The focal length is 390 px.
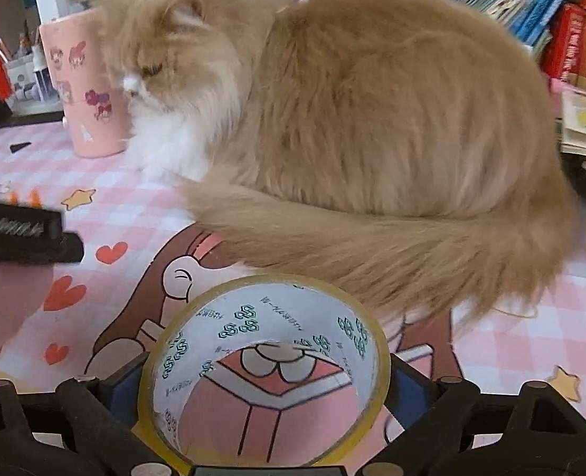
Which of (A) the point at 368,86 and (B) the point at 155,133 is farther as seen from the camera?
(B) the point at 155,133

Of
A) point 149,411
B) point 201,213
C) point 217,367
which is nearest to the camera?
point 149,411

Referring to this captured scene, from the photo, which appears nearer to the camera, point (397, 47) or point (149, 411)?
point (149, 411)

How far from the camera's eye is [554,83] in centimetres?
36.0

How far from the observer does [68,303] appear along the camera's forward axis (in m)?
0.227

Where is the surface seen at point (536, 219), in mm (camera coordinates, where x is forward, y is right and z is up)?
(228, 163, 15)

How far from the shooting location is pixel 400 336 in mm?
207

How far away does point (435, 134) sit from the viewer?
203mm

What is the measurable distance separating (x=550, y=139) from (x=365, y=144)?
135 millimetres

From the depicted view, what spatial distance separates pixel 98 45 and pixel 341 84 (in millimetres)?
253

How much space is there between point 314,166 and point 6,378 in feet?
0.763

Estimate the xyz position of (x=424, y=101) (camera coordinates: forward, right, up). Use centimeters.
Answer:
(20.3, 7.4, 7.7)

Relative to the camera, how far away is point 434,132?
0.664 feet

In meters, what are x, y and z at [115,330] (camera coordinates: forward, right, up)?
(0.212, -0.104, -0.054)

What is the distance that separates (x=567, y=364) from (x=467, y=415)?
6.72 inches

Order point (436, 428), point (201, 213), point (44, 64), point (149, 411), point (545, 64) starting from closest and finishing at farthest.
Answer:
point (436, 428), point (149, 411), point (201, 213), point (545, 64), point (44, 64)

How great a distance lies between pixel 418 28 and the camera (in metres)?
0.215

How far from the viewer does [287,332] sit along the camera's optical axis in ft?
0.495

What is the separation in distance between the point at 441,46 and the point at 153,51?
202 millimetres

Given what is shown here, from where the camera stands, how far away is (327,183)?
0.781 feet

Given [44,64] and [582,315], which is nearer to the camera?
[582,315]

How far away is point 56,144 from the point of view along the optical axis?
433mm

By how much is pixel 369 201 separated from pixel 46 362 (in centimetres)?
21.4
